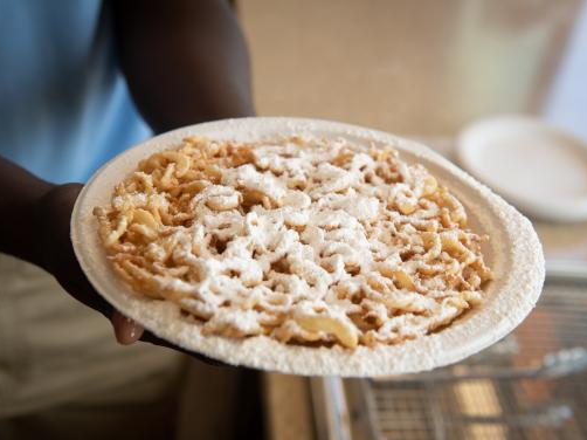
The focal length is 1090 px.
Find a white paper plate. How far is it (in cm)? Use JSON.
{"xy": [275, 356], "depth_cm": 49.0}
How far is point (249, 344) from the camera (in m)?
0.494
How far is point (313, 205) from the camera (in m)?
0.572
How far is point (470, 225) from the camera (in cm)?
59.0
